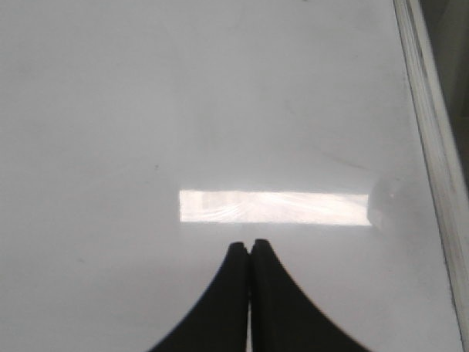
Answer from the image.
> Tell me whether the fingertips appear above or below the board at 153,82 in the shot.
below
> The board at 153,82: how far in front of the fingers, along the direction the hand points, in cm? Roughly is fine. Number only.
18
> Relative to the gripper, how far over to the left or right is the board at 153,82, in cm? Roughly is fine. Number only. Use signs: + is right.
-7
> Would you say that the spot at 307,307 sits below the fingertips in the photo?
yes
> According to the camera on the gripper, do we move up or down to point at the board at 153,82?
up
